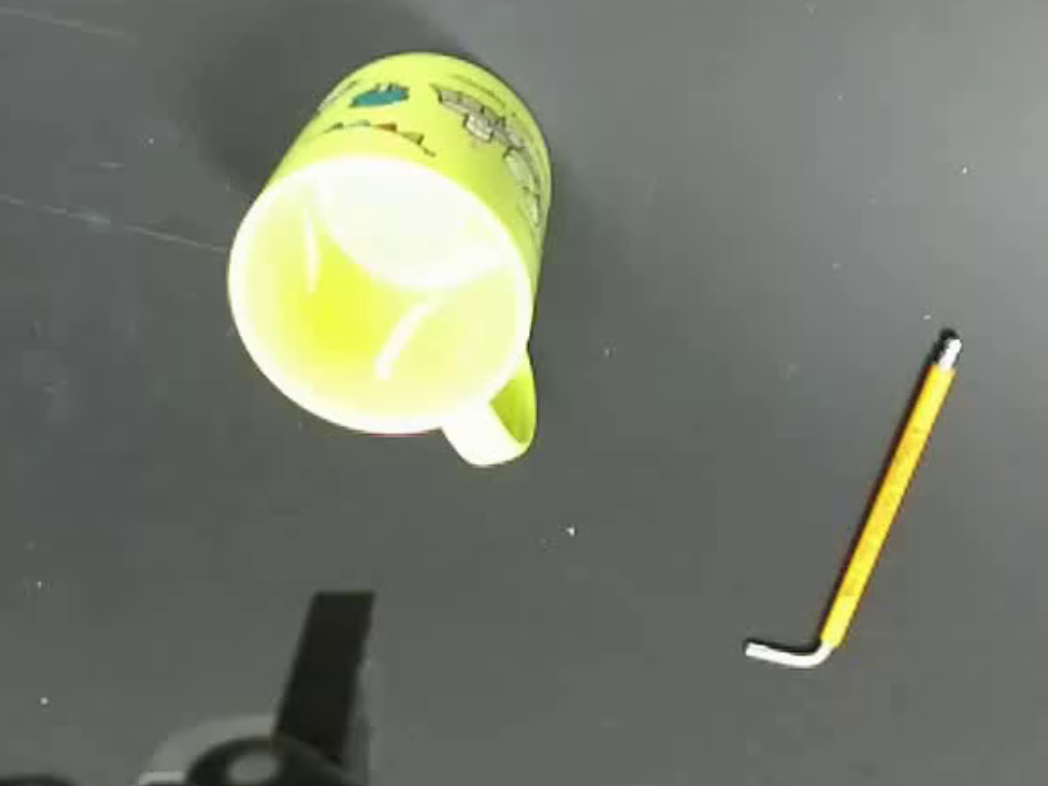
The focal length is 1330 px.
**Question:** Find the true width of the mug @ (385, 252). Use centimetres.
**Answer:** about 8.3 centimetres

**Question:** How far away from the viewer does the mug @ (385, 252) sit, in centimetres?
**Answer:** about 45.7 centimetres

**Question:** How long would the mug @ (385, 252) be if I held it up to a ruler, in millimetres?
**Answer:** about 122 millimetres

